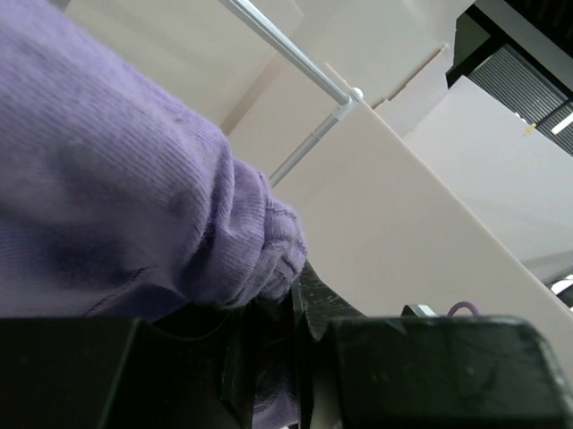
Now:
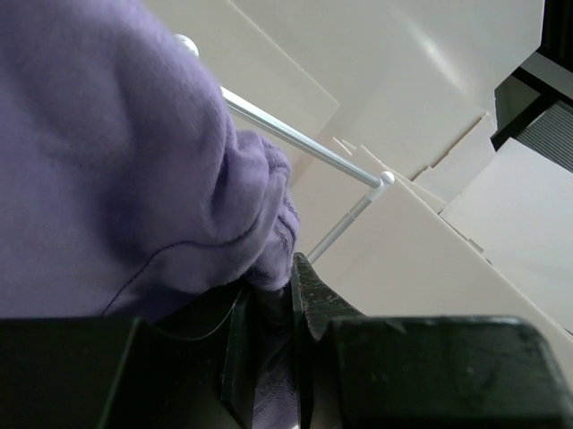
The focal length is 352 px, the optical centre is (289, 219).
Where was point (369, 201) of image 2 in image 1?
[336, 120]
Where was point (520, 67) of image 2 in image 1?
[474, 5]
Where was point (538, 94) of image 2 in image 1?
[488, 35]
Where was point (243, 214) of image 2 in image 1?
moved
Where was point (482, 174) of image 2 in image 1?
[433, 111]
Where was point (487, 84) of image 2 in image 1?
[450, 11]
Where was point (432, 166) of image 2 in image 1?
[389, 99]
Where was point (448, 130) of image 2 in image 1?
[408, 61]
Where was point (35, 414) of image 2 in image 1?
on the gripper
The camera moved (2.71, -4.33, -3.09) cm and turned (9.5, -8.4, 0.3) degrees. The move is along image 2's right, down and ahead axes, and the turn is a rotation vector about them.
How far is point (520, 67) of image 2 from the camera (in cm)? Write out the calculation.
Same point in image 1: (474, 5)
Lens distortion: small
Without the rotation = (474, 5) rotated by (-9.5, 8.4, -0.3) degrees = (525, 62)
Parallax in x = 525 - 520 = 5 px, too small to triangulate
Estimated depth ≈ 341.7 cm
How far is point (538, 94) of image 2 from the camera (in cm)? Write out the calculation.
Same point in image 1: (488, 35)
Lens distortion: small
Without the rotation = (488, 35) rotated by (-9.5, 8.4, -0.3) degrees = (544, 89)
Parallax in x = 544 - 538 = 6 px, too small to triangulate
Estimated depth ≈ 331.5 cm
